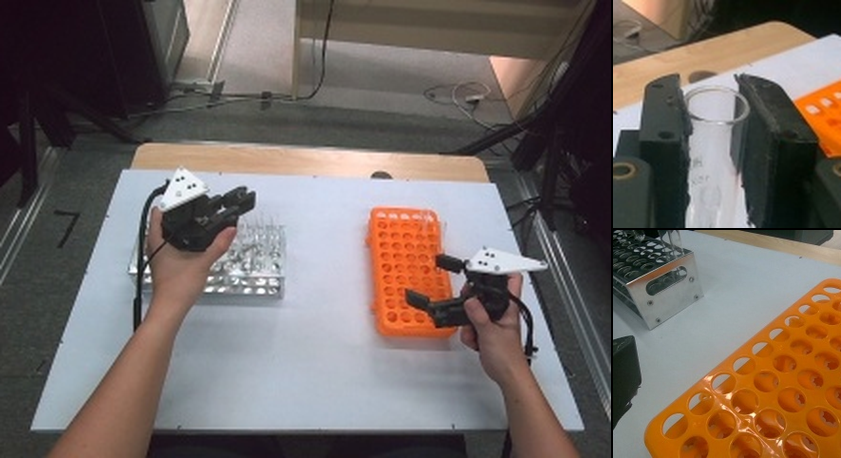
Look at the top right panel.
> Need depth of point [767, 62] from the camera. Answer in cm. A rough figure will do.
53 centimetres
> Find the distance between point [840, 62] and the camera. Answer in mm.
565 millimetres
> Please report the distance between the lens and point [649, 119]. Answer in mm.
87 millimetres
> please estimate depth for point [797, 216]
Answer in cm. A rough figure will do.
9 centimetres
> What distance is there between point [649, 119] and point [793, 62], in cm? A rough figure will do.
47 centimetres
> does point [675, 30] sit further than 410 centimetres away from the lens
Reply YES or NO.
NO
